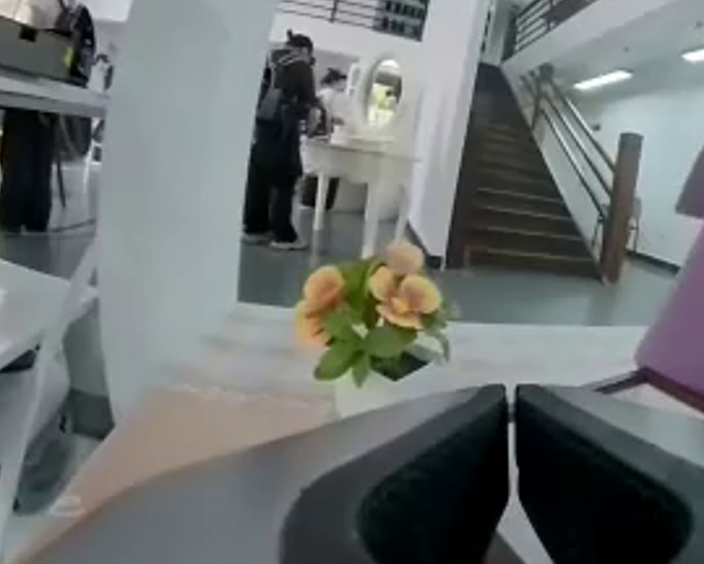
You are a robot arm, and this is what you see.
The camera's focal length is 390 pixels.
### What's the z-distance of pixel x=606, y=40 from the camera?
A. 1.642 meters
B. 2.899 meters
B.

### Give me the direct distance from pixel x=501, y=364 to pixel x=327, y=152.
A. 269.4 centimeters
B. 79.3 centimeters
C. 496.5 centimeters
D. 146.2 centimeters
A.

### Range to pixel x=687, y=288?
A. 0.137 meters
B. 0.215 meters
B.

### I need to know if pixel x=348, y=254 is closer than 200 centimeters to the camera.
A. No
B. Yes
A.

